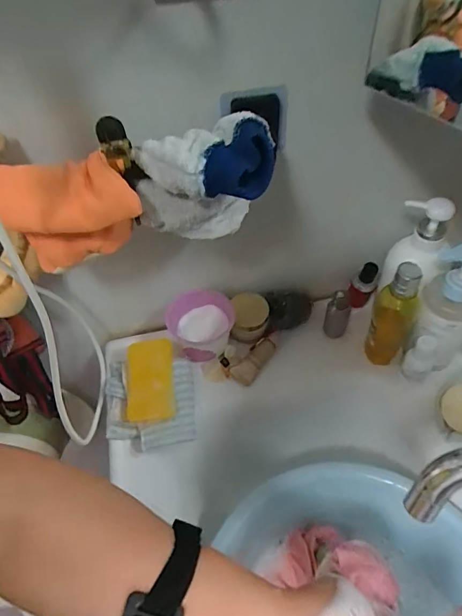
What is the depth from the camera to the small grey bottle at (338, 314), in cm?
57.9
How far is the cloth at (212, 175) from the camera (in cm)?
37.5
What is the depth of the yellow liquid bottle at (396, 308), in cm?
52.7
